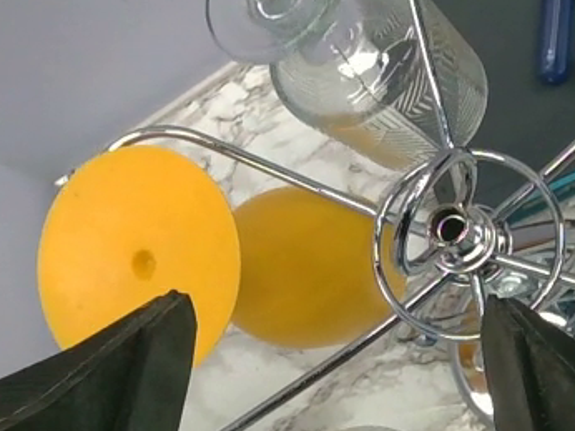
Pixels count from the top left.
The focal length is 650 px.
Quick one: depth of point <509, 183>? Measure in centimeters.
Depth: 45.9 cm.
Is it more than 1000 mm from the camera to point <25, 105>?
no
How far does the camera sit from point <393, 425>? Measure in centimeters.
About 49.3 cm from the camera.
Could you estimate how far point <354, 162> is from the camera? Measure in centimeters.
About 56.9 cm from the camera.
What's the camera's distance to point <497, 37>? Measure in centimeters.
Estimated at 49.4 cm.
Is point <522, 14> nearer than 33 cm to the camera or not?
no
